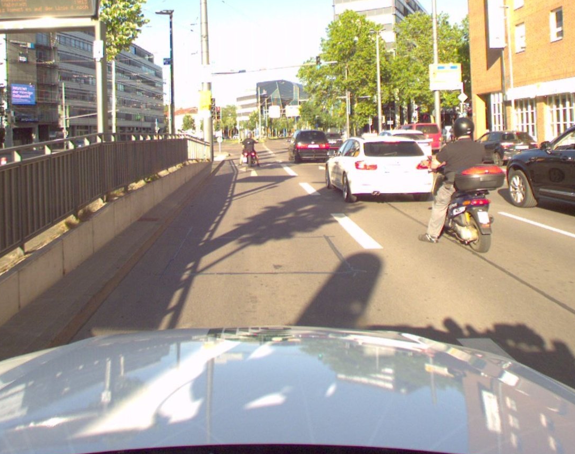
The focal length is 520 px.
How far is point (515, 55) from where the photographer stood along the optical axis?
33449 mm

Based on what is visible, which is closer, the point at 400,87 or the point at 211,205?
the point at 211,205

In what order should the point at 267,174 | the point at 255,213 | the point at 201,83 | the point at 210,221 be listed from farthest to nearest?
the point at 201,83 > the point at 267,174 > the point at 255,213 > the point at 210,221

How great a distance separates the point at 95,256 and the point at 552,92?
30.0 m

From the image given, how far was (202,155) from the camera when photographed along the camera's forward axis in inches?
878

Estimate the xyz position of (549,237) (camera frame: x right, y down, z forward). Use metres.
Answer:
(3.64, 0.09, 7.79)

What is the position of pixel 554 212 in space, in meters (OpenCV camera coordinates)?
(4.88, -0.34, 10.18)

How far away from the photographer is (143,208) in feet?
29.6

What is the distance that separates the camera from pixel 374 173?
35.3ft

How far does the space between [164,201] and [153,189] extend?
0.88 metres

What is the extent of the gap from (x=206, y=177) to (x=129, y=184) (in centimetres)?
859

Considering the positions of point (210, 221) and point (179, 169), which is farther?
point (179, 169)

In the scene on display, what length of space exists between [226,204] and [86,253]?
220 inches

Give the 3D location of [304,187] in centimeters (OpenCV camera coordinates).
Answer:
(41, -115, 1481)

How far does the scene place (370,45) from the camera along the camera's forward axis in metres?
76.5

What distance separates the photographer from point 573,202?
30.0 feet

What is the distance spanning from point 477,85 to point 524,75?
22.6 ft

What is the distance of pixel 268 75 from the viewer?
1490 inches

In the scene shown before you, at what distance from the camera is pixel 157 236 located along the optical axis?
771 centimetres

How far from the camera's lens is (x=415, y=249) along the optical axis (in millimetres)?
7004

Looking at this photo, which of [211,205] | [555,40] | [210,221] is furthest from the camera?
[555,40]

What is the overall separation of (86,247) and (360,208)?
6.21 meters

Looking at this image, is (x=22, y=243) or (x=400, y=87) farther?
(x=400, y=87)
